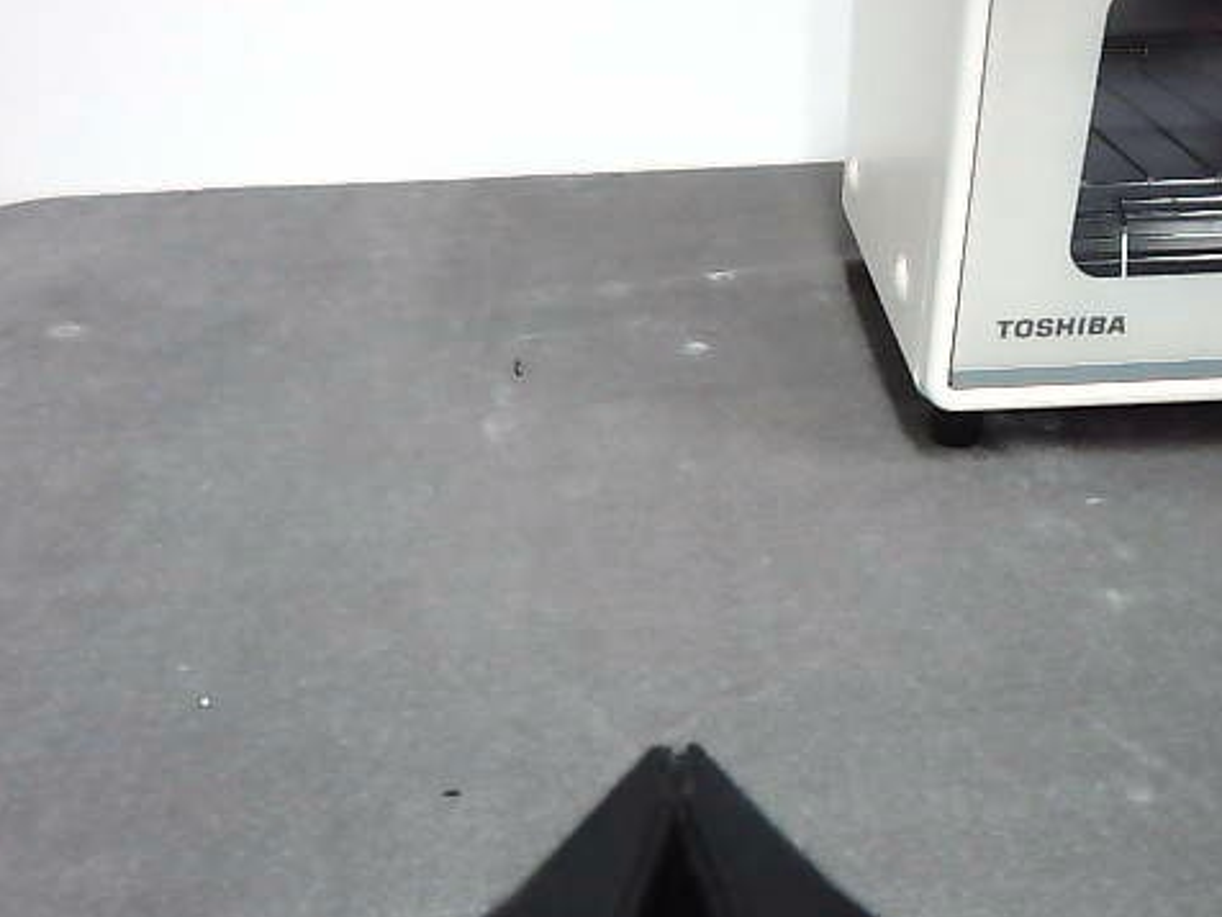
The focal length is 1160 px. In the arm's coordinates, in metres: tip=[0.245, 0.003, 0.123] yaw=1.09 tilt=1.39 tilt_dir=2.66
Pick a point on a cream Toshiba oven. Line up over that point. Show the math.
Cream Toshiba oven: at (1200, 214)
Spot straight below the gripper: below the picture
Offset right in the picture ≈ 0.163 m
Offset up in the picture ≈ 0.271 m
Picture right, in the arm's axes = (cos(yaw), sin(yaw)) = (cos(1.09), sin(1.09)) = (0.462, 0.887)
Picture up, in the arm's axes = (-sin(yaw), cos(yaw)) = (-0.887, 0.462)
Move = offset right × picture right + offset up × picture up = 0.163 × (0.462, 0.887) + 0.271 × (-0.887, 0.462) = (-0.165, 0.270) m
Target = tip + move = (0.245, 0.003) + (-0.165, 0.270) = (0.080, 0.273) m
Length of the move = √((-0.165)² + 0.270²) = 0.316 m
Already lined up (within 0.02 m)? 0.316 ≥ 0.02, so no
